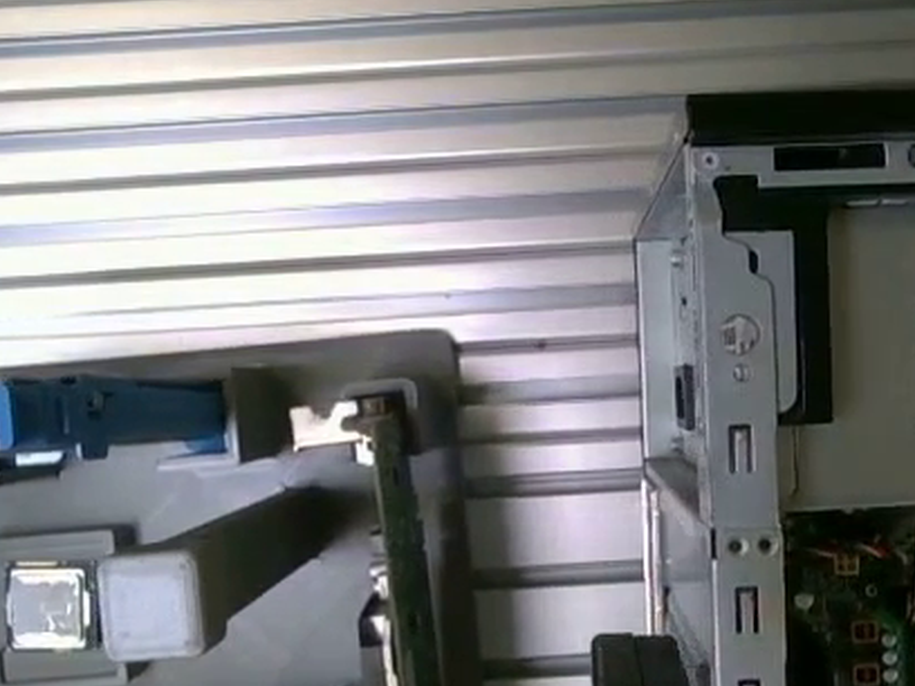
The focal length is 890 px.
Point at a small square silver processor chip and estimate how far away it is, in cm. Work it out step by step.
Location: (45, 604)
Endpoints: (49, 566), (49, 649)
Span in the image = 649 - 566 = 83 px
Real span: about 3.4 cm
Distance from the camera = focal length * real span / span in the image = 890 * 3.4 / 83 = 36.5 cm
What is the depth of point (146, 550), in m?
0.237
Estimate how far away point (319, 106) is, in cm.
37.4
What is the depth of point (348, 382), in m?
0.370
